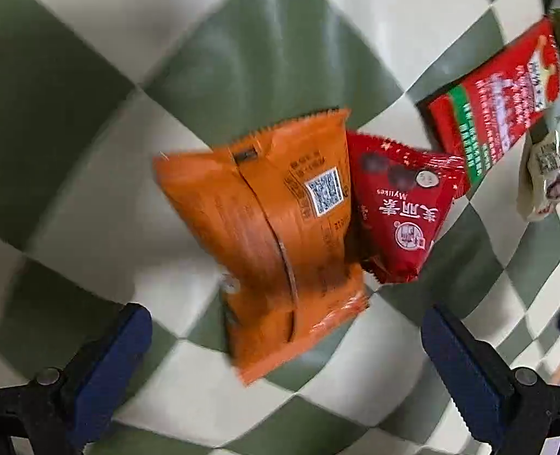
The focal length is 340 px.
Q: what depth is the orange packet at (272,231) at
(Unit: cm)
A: 11.8
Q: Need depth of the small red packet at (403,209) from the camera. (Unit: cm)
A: 12.2
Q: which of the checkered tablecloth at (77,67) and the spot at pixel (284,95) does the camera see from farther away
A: spot at pixel (284,95)
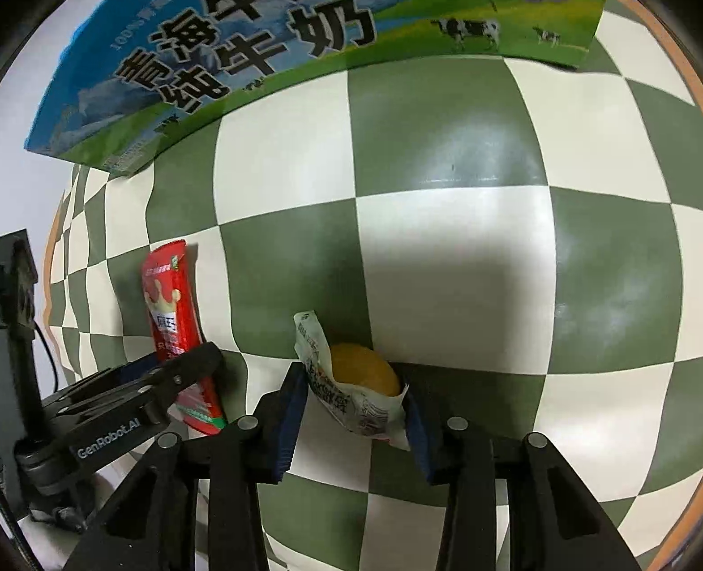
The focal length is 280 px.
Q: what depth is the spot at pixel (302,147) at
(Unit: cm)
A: 11.0
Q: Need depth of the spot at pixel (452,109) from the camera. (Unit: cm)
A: 8.9
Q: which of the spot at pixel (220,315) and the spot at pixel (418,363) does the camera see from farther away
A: spot at pixel (220,315)
